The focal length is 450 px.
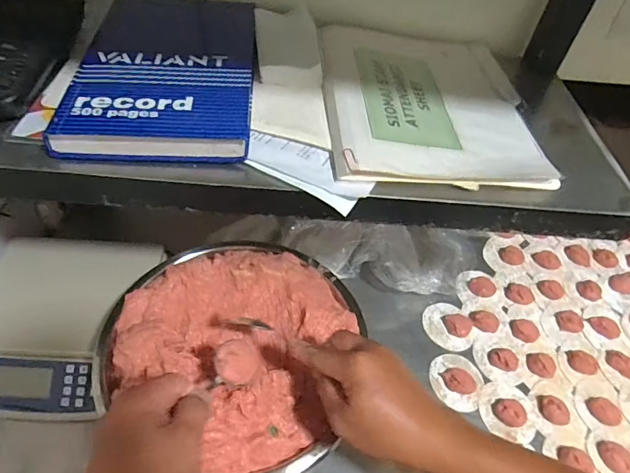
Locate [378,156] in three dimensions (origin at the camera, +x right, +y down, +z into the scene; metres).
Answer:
(0.059, -0.074, 0.421)

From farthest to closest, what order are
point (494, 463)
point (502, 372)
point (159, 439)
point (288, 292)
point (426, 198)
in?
1. point (502, 372)
2. point (288, 292)
3. point (426, 198)
4. point (494, 463)
5. point (159, 439)

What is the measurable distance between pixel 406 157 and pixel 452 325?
1.119 ft

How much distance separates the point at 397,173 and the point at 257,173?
12.8 cm

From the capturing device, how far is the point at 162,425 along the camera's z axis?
317 mm

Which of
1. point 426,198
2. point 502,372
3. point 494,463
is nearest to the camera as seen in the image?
point 494,463

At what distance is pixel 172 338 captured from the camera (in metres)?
0.47

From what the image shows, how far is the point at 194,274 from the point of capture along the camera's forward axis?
543 millimetres

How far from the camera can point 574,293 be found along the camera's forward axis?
74.1 centimetres

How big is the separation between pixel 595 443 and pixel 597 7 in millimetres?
593

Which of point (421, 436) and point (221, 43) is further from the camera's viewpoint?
point (221, 43)

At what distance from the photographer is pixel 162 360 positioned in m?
0.46

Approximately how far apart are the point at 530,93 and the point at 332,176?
0.38m

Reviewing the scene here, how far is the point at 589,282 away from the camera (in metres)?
0.75

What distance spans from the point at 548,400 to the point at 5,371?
2.287 feet

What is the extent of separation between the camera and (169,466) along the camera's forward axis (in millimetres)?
303

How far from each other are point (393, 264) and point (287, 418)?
29.8 centimetres

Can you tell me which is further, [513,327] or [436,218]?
[513,327]

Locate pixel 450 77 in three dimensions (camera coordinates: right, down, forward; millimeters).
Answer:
(170, -199, 563)

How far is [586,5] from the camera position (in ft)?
1.76

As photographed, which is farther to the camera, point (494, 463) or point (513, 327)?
point (513, 327)

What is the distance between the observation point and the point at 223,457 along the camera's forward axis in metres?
0.42

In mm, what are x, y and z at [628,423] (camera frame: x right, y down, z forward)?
(416, 249, 599)
